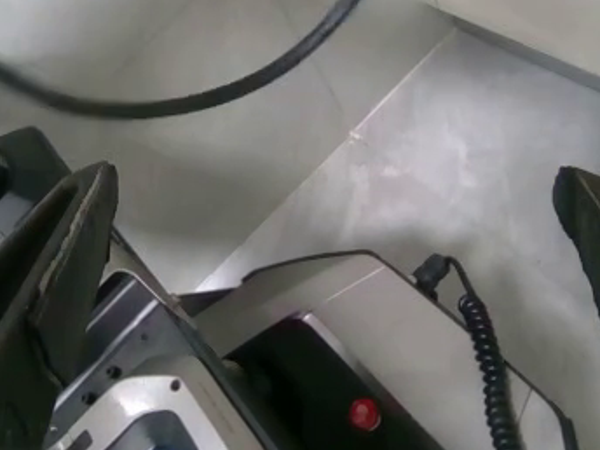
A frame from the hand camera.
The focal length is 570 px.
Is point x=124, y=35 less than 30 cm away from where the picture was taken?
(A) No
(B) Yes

A

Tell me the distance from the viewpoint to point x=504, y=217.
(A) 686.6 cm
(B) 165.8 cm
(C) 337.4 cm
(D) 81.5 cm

D

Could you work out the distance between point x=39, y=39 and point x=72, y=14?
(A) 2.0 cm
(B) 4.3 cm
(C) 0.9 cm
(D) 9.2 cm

B

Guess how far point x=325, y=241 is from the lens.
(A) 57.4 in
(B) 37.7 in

B

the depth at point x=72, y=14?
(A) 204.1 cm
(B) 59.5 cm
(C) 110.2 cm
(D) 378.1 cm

B

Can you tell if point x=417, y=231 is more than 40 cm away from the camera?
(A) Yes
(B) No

A

